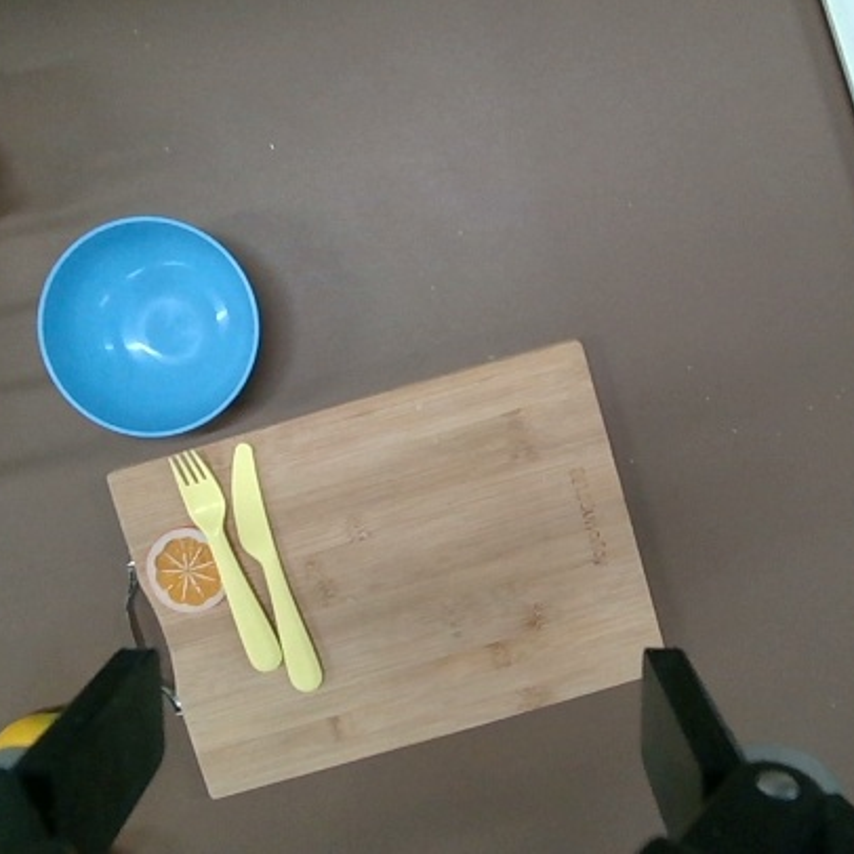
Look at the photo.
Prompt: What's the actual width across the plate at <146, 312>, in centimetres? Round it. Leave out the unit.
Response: 13

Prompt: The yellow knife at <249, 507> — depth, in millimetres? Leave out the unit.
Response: 541

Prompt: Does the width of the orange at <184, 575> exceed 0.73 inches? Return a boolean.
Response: True

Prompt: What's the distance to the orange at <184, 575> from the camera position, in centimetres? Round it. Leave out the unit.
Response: 54

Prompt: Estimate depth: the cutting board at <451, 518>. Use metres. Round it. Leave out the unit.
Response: 0.55

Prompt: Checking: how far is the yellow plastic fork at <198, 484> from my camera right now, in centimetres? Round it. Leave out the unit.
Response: 54

